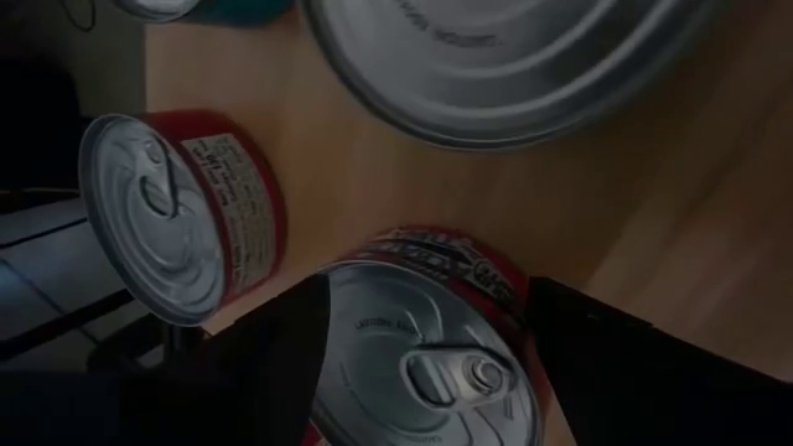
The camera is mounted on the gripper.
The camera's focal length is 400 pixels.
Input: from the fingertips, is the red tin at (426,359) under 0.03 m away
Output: Yep
